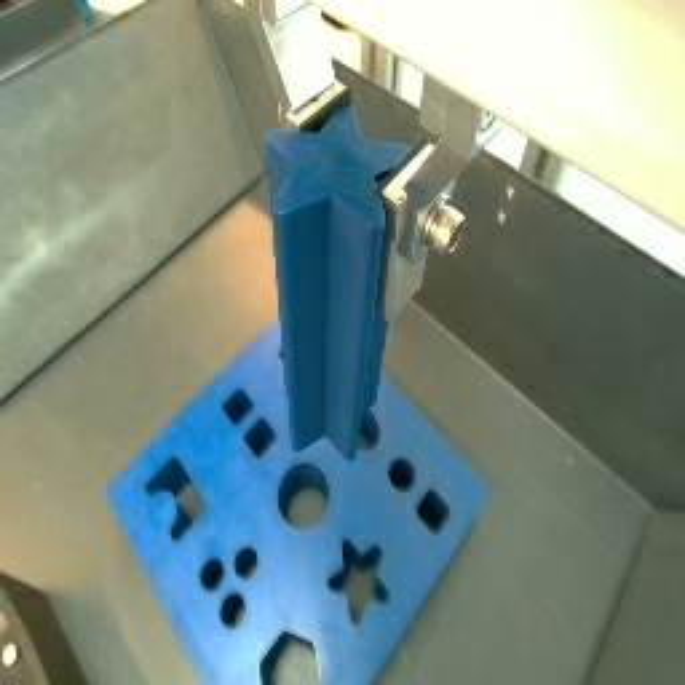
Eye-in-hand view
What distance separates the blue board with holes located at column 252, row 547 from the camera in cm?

Approximately 32.3 centimeters.

